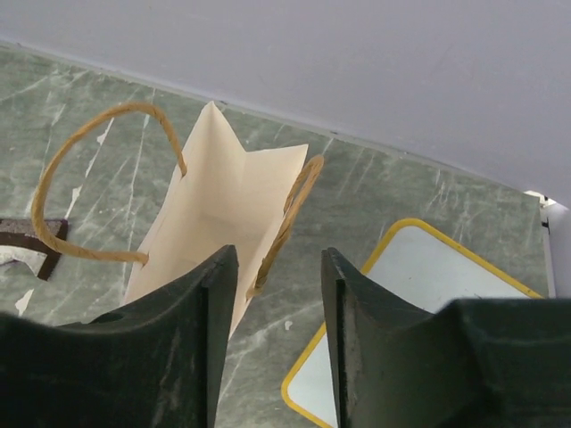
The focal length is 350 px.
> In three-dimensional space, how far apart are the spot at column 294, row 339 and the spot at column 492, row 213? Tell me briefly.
Just about 32.9 cm.
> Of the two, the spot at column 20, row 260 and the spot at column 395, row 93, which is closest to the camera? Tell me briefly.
The closer one is the spot at column 20, row 260.
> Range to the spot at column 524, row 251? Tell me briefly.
The spot at column 524, row 251 sits about 47.8 cm away.
